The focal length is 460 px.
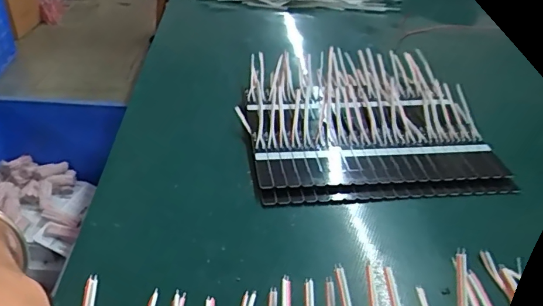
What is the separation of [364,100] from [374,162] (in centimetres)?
8.6

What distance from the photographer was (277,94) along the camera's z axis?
39.5 cm

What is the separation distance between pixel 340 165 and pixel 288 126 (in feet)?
0.196

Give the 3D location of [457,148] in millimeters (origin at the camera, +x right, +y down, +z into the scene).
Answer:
(140, -3, 344)

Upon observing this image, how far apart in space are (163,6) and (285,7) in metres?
1.862

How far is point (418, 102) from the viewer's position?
0.401m

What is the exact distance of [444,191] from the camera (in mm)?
313

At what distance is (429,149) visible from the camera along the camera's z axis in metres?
0.343

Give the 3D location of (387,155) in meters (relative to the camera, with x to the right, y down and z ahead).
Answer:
(0.086, 0.002, 0.338)

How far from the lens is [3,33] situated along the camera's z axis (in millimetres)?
2188

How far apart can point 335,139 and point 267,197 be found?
0.083 meters

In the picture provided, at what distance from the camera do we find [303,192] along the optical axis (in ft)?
1.009

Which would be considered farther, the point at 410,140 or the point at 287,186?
the point at 410,140

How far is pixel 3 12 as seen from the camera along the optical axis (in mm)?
2218

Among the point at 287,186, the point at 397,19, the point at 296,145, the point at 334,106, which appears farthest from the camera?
the point at 397,19

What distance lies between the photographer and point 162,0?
226.4cm

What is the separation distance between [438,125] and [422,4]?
0.377 metres

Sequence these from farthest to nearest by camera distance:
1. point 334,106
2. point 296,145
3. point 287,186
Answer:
point 334,106
point 296,145
point 287,186

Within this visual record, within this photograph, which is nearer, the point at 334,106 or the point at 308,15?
the point at 334,106

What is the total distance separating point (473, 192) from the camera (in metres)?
0.313

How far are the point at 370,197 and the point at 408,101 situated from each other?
0.432 ft

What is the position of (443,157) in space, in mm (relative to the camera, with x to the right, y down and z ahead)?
(126, 3, 337)

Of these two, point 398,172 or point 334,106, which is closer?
point 398,172
